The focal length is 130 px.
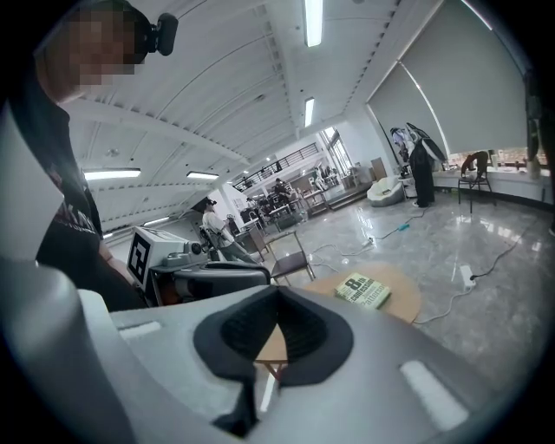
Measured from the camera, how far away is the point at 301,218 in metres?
4.509

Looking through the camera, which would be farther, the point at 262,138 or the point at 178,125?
the point at 262,138

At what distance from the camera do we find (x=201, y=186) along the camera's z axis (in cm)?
428.8

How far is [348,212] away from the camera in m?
3.264

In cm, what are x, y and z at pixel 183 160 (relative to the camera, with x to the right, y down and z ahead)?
(-219.5, -139.6, 243.8)

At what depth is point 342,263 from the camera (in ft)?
5.115

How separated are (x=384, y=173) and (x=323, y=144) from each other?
2.426m

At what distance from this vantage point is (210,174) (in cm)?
325.0

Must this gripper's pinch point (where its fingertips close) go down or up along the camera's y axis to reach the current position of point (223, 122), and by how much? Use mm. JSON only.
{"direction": "up", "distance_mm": 1936}

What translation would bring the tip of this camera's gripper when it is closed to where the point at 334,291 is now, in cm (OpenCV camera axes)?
(32.3, 35.0, 55.9)

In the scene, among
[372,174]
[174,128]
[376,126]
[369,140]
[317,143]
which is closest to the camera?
[174,128]

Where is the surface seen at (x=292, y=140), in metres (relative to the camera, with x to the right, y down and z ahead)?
(0.441, -2.670, 3.899)

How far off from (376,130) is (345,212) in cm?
247.9

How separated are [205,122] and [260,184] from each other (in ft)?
10.388

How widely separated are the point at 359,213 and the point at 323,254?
1.565 m

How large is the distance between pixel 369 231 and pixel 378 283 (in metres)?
1.692

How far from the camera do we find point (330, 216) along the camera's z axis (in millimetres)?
3664

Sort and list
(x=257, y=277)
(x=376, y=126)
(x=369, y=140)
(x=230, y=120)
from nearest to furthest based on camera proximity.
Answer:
(x=257, y=277), (x=230, y=120), (x=376, y=126), (x=369, y=140)

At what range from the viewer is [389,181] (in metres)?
2.466

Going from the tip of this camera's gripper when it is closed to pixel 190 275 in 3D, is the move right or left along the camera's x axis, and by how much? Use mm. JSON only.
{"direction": "left", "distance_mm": 90}

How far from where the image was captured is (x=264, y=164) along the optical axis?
189.91 inches

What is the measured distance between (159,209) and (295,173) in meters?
5.397

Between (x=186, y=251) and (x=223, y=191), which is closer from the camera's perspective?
(x=186, y=251)

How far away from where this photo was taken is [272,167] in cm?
485.3

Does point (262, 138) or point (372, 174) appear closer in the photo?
point (262, 138)

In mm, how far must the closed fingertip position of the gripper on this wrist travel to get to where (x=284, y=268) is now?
1292

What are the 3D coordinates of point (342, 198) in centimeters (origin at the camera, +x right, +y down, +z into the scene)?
(204.4, -76.9, 398.0)
